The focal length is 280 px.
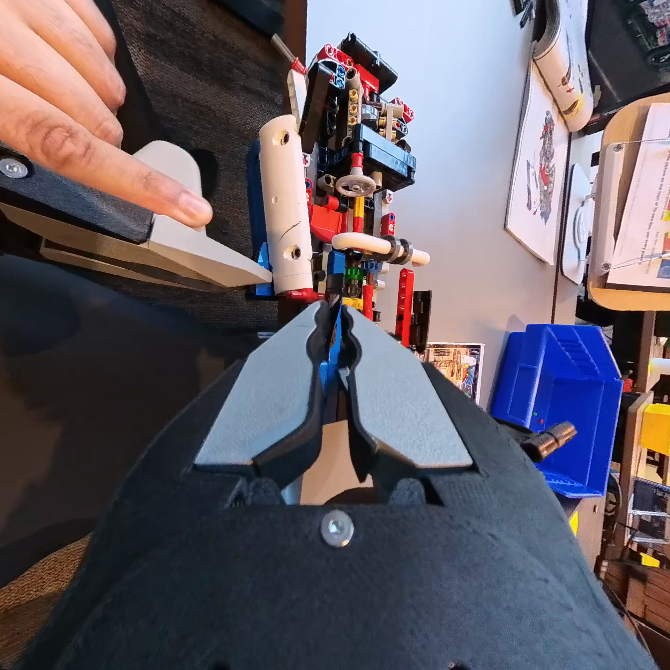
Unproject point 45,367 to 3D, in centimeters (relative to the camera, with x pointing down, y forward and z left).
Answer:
(2.4, 21.1, 21.7)

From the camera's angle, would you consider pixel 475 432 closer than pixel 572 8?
Yes

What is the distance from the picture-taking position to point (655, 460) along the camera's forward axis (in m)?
3.098

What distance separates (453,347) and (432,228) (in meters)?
0.140

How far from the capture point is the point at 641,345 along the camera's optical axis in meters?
1.397

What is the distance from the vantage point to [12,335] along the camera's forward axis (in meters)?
0.200

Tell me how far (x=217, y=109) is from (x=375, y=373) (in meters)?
0.993

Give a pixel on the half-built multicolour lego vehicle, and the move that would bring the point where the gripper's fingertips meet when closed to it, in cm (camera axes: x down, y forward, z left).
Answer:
(348,203), offset (-7.4, 3.4, -0.9)

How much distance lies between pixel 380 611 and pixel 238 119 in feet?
3.475

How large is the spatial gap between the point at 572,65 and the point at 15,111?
0.667 m

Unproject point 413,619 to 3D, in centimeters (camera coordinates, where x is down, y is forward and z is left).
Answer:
(4.1, 4.0, -1.1)

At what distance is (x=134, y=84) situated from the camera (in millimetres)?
382

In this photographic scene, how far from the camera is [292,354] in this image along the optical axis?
98mm

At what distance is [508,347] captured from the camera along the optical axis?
1.425 feet

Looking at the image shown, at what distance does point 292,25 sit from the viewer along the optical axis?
0.658 feet

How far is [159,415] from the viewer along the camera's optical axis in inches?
10.44

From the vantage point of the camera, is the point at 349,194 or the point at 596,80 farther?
the point at 596,80

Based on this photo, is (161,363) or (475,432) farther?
(161,363)
